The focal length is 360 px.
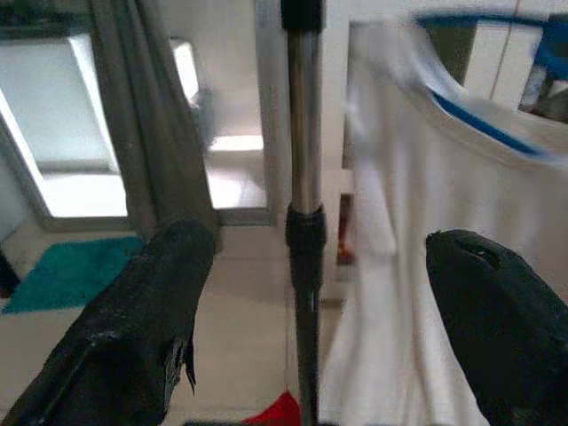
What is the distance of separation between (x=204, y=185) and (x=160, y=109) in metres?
0.25

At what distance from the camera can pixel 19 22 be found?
0.93 m

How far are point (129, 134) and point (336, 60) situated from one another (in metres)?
0.59

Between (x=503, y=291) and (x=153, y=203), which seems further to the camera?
(x=153, y=203)

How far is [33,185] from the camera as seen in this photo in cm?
115.8

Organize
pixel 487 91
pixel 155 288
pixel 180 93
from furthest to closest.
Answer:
pixel 180 93
pixel 487 91
pixel 155 288

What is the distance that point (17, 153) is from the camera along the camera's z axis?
1.11 meters

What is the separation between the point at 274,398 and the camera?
0.83m

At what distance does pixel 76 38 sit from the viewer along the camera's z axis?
96.0cm

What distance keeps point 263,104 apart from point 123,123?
0.38 metres

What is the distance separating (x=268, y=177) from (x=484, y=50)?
0.70 meters

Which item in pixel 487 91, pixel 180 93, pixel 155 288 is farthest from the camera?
pixel 180 93

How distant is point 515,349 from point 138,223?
4.112 feet

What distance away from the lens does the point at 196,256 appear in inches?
3.53

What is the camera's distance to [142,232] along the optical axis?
1.21 metres

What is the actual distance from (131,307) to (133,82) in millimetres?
981

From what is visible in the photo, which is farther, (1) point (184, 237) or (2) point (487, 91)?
(2) point (487, 91)

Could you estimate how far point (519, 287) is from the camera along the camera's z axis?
0.227 feet

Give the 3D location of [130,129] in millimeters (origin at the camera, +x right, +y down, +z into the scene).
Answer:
(-416, -224, 945)

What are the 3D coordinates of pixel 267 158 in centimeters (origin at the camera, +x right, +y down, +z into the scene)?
(-6.3, -17.4, 113.0)

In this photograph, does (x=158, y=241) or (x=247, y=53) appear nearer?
(x=158, y=241)

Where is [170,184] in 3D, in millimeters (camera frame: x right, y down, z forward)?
(-344, -88, 1057)

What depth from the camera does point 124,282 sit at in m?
0.07
